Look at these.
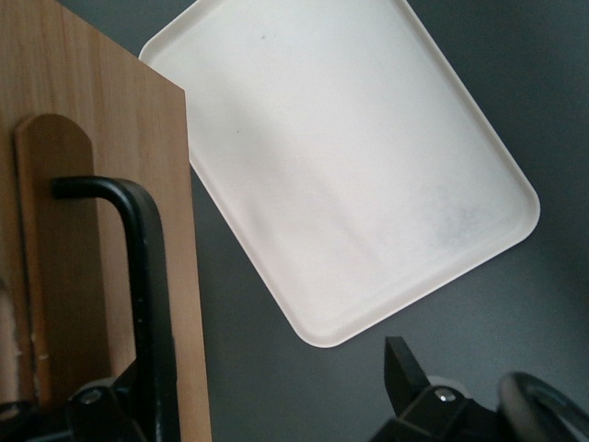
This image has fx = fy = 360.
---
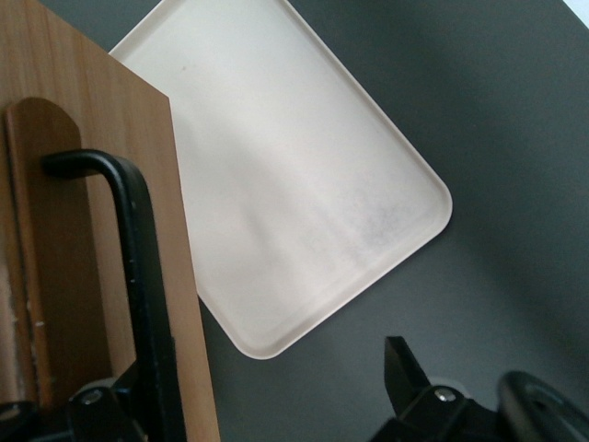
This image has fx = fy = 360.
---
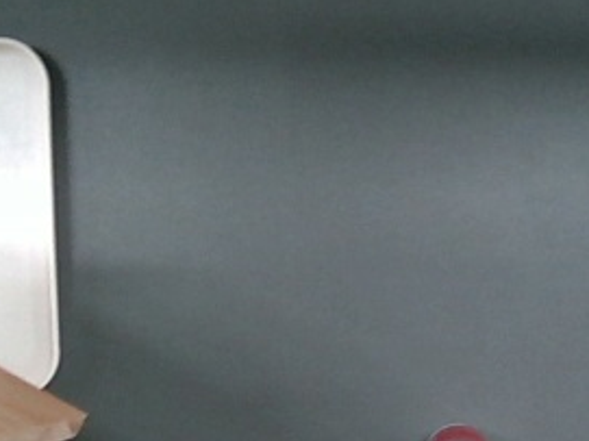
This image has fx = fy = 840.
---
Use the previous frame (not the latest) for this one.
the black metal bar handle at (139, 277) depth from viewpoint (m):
0.113
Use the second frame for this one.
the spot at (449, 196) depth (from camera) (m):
0.337
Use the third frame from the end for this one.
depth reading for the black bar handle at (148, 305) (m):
0.112
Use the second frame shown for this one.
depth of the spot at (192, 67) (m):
0.391
